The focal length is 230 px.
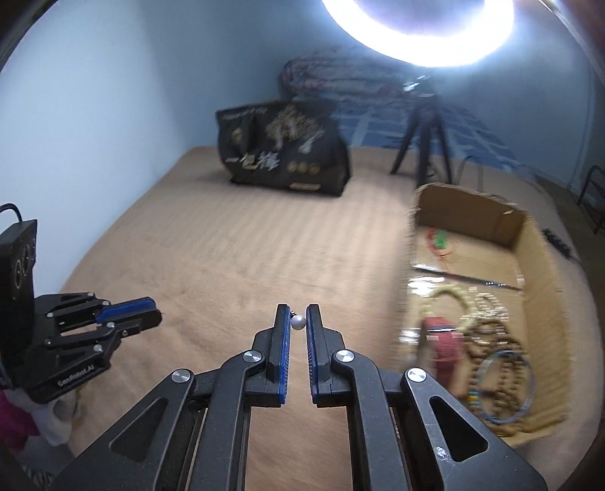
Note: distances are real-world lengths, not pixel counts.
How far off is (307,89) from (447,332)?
44.22 inches

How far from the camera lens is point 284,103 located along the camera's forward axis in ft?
0.960

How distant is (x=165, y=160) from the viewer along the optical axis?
53.7cm

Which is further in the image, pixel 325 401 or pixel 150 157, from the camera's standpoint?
pixel 150 157

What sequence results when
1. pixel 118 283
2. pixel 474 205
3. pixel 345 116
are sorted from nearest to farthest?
pixel 474 205 < pixel 118 283 < pixel 345 116

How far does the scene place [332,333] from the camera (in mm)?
97

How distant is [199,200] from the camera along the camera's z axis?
40.9cm

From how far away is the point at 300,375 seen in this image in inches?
7.01

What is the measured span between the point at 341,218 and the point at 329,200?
0.160 feet

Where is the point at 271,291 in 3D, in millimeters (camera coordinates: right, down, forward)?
(-28, 43, 246)

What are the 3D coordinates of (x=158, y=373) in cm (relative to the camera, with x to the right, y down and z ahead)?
(-14.7, 12.9, 18.8)

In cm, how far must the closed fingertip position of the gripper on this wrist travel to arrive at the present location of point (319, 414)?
9.8

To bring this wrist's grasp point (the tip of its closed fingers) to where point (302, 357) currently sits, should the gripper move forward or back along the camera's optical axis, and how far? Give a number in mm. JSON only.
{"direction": "forward", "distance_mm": 61}

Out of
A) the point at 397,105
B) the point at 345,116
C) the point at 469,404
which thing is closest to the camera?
the point at 469,404

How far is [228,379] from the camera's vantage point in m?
0.066

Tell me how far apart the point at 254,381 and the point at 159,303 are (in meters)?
0.241

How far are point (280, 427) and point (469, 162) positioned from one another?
1.955 feet

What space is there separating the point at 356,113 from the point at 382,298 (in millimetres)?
791

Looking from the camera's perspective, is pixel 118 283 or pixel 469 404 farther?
pixel 118 283

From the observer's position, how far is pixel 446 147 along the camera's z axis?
0.280 metres

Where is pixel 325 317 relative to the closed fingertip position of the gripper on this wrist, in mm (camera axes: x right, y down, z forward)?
(25, 27, 86)

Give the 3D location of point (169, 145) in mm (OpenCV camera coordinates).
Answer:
(-361, -298, 537)

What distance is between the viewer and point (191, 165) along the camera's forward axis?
1.791ft

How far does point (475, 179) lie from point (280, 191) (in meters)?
0.391

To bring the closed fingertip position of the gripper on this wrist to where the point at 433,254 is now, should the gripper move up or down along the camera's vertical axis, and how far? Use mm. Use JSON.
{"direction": "up", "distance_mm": 32}

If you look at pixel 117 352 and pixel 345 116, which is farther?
pixel 345 116

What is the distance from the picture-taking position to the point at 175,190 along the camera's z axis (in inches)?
18.15
